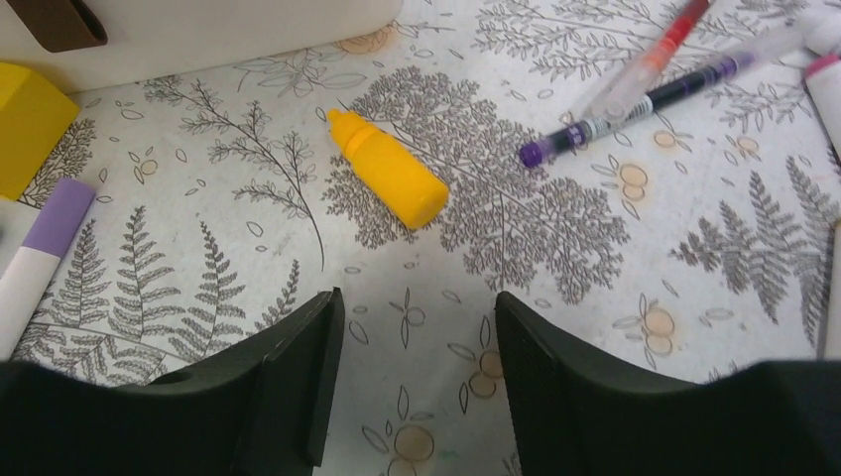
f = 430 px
To place a cup beside the yellow block located at column 39, row 111 on the side away from the yellow bottle located at column 393, row 173, should it go right or left of the yellow block located at column 39, row 111 in the image? Answer in JSON.
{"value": "left"}
In a left-right flipped copy of this image, is the gripper to the right or left of the yellow block located at column 39, row 111? Answer in JSON.
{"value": "left"}
